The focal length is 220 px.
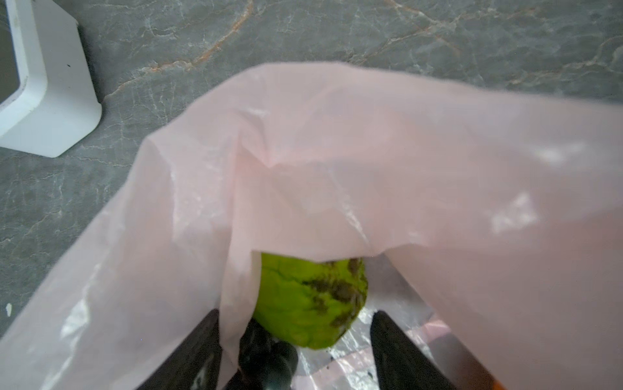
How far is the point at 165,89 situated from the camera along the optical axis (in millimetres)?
197

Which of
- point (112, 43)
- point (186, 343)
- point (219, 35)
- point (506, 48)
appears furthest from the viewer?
point (112, 43)

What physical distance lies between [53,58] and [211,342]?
24.8 centimetres

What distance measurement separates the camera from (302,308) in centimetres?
8.7

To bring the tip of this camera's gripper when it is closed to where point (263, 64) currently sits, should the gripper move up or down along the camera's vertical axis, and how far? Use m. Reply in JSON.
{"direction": "up", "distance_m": 0.152}

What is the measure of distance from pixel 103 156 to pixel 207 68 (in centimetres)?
12.0

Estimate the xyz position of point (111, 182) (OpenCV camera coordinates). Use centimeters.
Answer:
(-16.3, -1.1, 19.1)

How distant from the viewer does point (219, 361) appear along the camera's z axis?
8.9cm

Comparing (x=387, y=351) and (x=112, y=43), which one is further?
(x=112, y=43)

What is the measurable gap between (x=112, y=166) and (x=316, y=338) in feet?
0.708

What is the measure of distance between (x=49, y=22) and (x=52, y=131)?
0.095 meters

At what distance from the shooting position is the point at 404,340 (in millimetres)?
72

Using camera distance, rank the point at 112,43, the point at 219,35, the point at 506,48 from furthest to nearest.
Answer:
1. the point at 112,43
2. the point at 219,35
3. the point at 506,48

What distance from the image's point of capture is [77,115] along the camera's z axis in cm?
18.4

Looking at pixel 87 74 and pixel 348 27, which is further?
pixel 87 74

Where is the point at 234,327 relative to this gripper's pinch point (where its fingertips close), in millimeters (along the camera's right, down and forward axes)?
(-27, 4, 2)

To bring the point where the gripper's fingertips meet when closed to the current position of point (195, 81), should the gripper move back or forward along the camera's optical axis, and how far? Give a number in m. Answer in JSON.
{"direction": "forward", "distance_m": 0.098}

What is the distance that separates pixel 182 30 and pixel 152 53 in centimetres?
3.5

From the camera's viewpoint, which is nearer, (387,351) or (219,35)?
(387,351)

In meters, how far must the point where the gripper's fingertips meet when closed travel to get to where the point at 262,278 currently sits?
0.022

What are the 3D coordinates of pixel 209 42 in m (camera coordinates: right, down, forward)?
(-0.079, -0.128, 0.197)

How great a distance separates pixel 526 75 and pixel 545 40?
0.027 meters

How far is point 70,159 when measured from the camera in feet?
0.668

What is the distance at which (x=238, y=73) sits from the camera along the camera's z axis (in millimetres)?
185

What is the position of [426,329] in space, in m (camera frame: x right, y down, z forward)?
(0.078, 0.076, 0.132)

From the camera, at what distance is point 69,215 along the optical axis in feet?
0.636

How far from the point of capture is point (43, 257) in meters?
0.192
